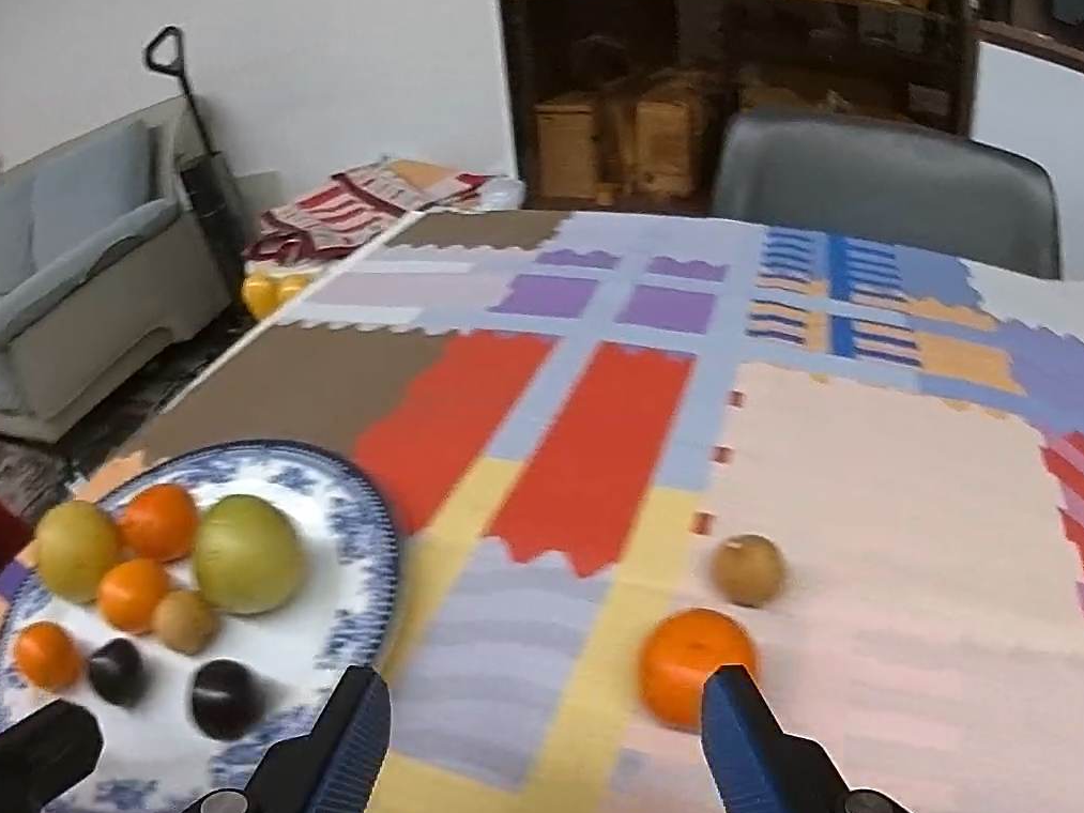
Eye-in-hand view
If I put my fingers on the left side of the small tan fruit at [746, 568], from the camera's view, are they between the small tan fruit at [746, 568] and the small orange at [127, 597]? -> yes
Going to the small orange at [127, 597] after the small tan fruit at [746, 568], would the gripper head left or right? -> left
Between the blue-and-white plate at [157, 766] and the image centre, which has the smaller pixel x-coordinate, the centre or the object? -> the object
